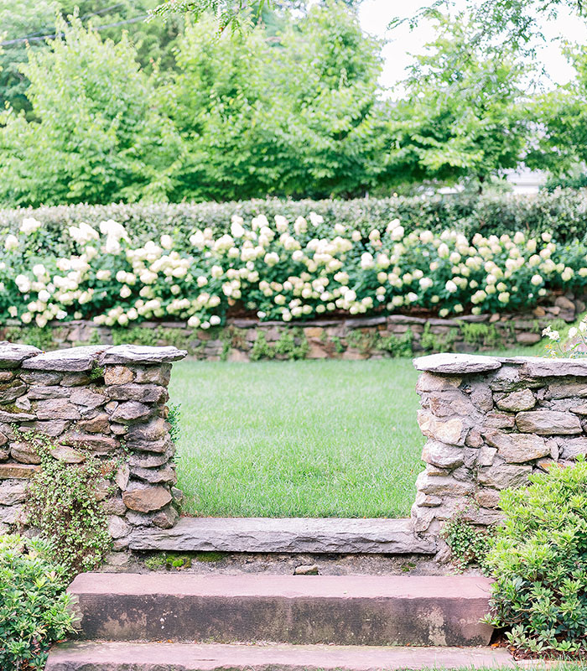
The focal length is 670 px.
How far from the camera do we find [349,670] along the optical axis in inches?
104

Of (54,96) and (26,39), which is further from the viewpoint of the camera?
(26,39)

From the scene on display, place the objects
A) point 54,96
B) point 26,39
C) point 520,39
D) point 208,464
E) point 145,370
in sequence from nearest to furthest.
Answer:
point 145,370, point 208,464, point 520,39, point 54,96, point 26,39

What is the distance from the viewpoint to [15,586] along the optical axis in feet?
9.11

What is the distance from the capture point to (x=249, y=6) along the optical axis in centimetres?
415

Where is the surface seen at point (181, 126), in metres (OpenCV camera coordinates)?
(-1.93, -3.61, 11.58)

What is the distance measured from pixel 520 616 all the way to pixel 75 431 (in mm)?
2233

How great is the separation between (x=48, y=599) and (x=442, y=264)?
6.18 meters

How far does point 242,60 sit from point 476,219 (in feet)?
17.9

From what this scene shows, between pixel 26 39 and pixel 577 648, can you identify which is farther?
pixel 26 39

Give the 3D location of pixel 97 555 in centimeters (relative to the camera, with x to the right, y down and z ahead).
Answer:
(-96, 108, 330)

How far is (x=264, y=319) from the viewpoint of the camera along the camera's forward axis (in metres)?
8.38

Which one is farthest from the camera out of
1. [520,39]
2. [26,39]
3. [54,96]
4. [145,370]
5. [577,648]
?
[26,39]

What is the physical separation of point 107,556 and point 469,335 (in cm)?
586

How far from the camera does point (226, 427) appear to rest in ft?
16.7

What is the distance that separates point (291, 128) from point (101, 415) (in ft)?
27.0

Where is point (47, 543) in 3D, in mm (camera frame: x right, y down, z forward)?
(-1166, 983, 3180)

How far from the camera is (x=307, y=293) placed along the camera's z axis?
318 inches

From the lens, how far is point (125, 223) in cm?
855

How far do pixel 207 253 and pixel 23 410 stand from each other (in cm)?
499

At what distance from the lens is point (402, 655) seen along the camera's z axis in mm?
2768

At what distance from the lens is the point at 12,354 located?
3.35 metres

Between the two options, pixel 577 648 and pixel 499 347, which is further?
pixel 499 347
